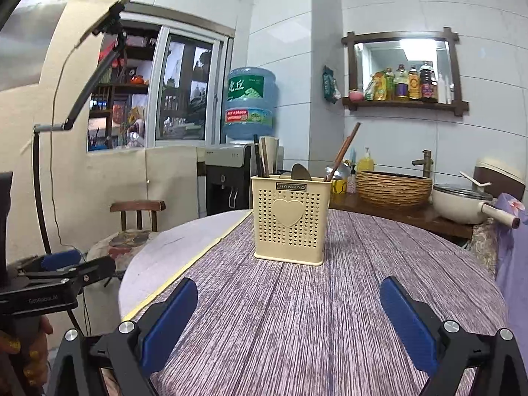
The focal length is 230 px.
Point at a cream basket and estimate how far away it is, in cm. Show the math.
Pixel: (288, 209)
Opposite edges: (253, 217), (326, 222)
Span in the image = √((326 - 253)² + (222 - 217)²) = 73 px
Real span ≈ 13.1 cm
Depth = focal length · real span / span in the image = 230 · 13.1 / 73 = 41.3 cm
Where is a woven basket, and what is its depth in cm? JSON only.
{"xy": [377, 187], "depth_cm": 89.1}
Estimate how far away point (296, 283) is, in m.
0.347
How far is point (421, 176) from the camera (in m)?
1.119
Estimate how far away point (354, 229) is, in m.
0.624
